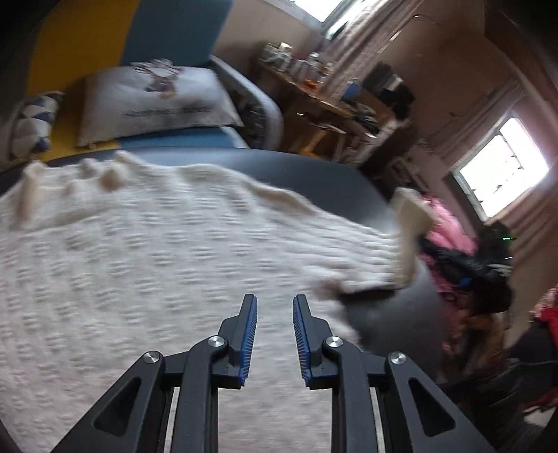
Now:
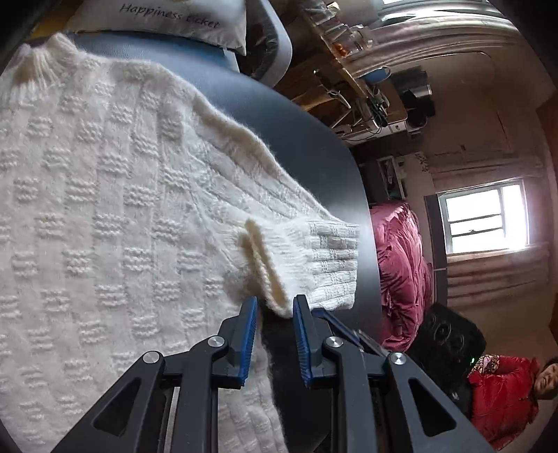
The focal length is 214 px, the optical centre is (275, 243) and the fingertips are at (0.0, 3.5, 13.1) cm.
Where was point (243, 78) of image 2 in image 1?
[259, 152]
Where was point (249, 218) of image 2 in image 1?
[311, 246]
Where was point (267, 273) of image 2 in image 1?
[339, 274]
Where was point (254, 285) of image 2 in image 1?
[331, 285]
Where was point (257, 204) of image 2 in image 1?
[312, 236]
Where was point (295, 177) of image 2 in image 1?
[328, 210]
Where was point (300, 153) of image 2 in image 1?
[323, 192]
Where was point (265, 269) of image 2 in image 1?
[336, 273]
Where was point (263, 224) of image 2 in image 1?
[321, 246]
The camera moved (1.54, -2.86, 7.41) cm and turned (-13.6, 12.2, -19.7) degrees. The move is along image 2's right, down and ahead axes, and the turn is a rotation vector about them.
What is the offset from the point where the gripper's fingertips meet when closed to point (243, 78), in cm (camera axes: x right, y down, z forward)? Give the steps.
Match in image 1: (259, 152)
Lens distortion: too large to triangulate
Depth by eye ≈ 21.2 cm
Right of the camera ≈ -4.1 cm
Down from the camera ≈ -21.2 cm
Offset = (right, down, depth) - fingertips = (-4.1, -21.2, 21.2) - (0.0, 3.5, 13.1) = (-4.1, -24.7, 8.1) cm
Between the fingers? no
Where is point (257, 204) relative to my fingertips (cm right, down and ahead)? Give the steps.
Match in image 1: (312, 236)
Lens distortion: small
Corrected for the turn = (312, 236) rotated by (13.6, -12.2, 19.7) degrees = (276, 191)
Parallax in x = 276 - 257 = 19 px
Pixels from centre = 276 - 275 = 1 px
Depth = (focal length · move right - pixels from centre · move ahead) / parallax = (214 · 1.54 - 1 · 7.41) / 19 = (329.56 - 7.41) / 19 = 322.15 / 19 = 17.0 cm
Right of the camera = (x - centre x) · depth / focal length = (257 - 275) · 17.0 / 214 = -1.4 cm
Down from the camera = (y - centre y) · depth / focal length = (204 - 243) · 17.0 / 214 = -3.1 cm
Offset = (right, down, depth) - fingertips = (-1.4, -3.1, 17.0) - (0.0, 3.5, 13.1) = (-1.4, -6.6, 3.9) cm
Between the fingers? no
